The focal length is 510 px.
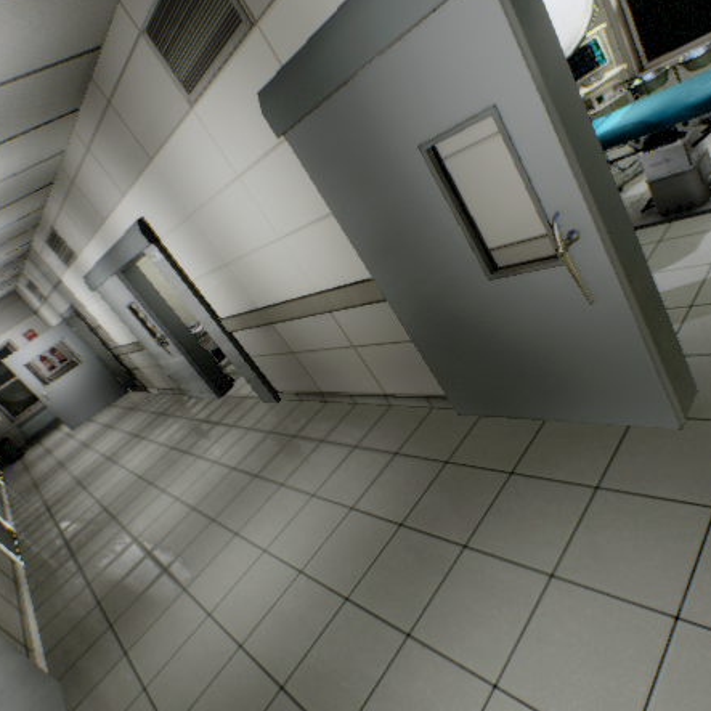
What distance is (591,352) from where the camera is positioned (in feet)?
8.05

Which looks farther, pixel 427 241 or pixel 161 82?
pixel 161 82

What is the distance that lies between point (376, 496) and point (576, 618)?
1.57 meters

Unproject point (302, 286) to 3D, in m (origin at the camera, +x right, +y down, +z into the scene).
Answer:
(-0.40, -0.54, 3.98)

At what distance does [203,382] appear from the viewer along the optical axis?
732 centimetres

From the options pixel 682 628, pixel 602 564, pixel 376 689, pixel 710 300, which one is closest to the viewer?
pixel 682 628

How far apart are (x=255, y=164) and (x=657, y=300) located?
2.50 meters

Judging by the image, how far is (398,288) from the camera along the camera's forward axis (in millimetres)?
3099

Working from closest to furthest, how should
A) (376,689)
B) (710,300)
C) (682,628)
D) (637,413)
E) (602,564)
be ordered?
(682,628) → (602,564) → (376,689) → (637,413) → (710,300)

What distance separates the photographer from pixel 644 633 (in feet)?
5.88

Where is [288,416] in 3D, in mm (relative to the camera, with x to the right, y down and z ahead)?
(-685, 629, 5367)

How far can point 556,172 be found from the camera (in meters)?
1.99

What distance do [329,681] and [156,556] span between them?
258 cm

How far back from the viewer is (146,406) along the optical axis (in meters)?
9.65

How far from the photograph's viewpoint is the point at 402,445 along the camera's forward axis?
3.69m

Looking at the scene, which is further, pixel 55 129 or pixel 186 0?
pixel 55 129

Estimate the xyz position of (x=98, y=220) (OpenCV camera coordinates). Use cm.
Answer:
(-292, -154, 598)

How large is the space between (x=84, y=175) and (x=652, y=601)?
19.4 feet

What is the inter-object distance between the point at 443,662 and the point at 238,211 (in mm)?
3183

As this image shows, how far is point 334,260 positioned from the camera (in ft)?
11.4

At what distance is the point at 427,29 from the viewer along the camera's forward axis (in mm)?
1958

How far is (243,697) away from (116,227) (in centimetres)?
488

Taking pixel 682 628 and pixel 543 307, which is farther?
pixel 543 307
